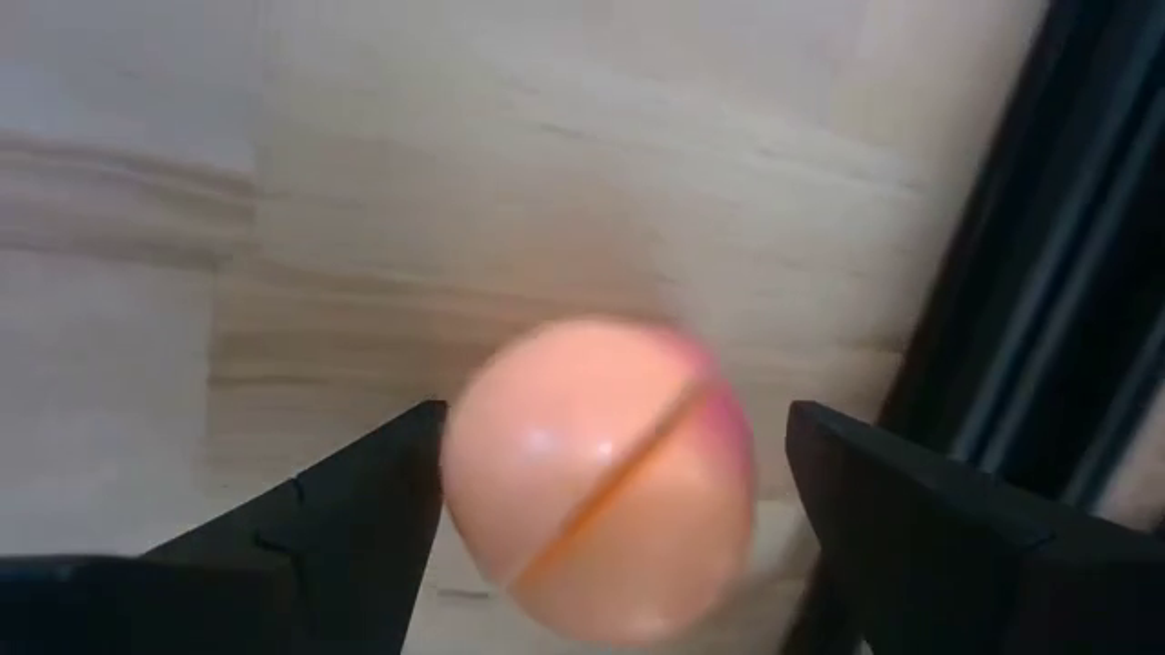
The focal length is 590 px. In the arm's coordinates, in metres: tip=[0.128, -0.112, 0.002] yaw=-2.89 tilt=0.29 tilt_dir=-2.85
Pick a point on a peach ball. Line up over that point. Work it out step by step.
Peach ball: pixel (596, 446)
Spot straight below the gripper: (637, 425)
Gap right in the picture ≈ -0.013 m
Gap up in the picture ≈ 0.006 m, after correcting for the viewing angle (in raw pixels, the point is below the landing spot)
Picture right, in the arm's axes = (cos(yaw), sin(yaw)) = (cos(-2.89), sin(-2.89)) = (-0.969, -0.249)
Picture up, in the arm's axes = (-sin(yaw), cos(yaw)) = (0.249, -0.969)
Move = gap right × picture right + gap up × picture up = -0.013 × (-0.969, -0.249) + 0.006 × (0.249, -0.969) = (0.014, -0.003) m
New position = tip + move = (0.128, -0.112) + (0.014, -0.003) = (0.142, -0.115) m
Distance to move = √(0.014² + (-0.003)²) = 0.014 m
Already lined up (within 0.02 m)? 0.014 < 0.02, so yes
